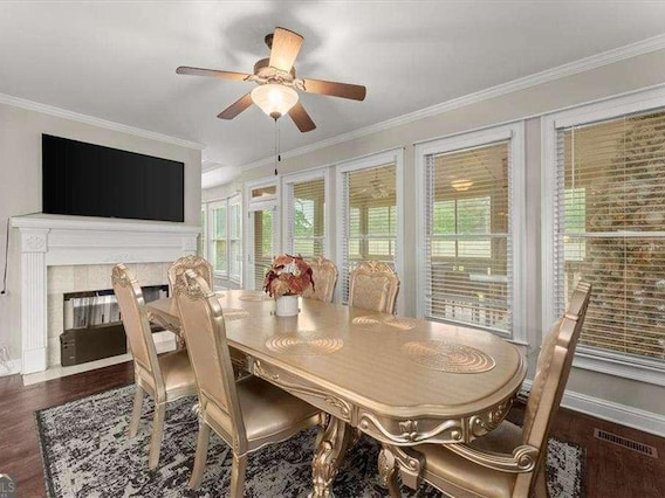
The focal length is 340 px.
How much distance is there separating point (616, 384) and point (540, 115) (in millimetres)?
2112

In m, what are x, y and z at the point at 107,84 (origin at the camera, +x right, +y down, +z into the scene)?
(-1.93, -1.41, 2.82)

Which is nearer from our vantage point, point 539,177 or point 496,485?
point 496,485

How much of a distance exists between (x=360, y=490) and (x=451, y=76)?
117 inches

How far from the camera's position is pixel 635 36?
2.33 m

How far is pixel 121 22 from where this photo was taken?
203 cm

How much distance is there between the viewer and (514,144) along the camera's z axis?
2984 mm

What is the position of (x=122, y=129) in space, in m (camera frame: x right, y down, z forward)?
(-2.43, -1.39, 3.82)

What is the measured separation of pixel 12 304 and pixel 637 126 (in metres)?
5.42

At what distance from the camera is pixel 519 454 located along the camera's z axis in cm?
107

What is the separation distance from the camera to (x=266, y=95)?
2.02m

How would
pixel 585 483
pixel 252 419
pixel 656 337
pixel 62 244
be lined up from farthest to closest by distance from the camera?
pixel 62 244, pixel 656 337, pixel 585 483, pixel 252 419

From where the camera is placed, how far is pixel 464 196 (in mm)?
3339

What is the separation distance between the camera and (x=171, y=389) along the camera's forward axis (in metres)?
1.90

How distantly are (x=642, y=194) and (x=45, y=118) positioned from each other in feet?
17.1

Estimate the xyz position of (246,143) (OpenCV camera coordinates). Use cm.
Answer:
(-116, -142, 451)

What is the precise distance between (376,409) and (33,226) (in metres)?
3.70

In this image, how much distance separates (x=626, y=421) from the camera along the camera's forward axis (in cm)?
249

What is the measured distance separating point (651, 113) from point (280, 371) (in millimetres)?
3001

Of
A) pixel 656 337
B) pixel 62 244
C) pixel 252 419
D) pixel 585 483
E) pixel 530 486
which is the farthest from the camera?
pixel 62 244

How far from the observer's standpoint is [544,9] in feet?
6.68

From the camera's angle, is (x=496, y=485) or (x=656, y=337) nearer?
(x=496, y=485)

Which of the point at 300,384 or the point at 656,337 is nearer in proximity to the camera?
the point at 300,384
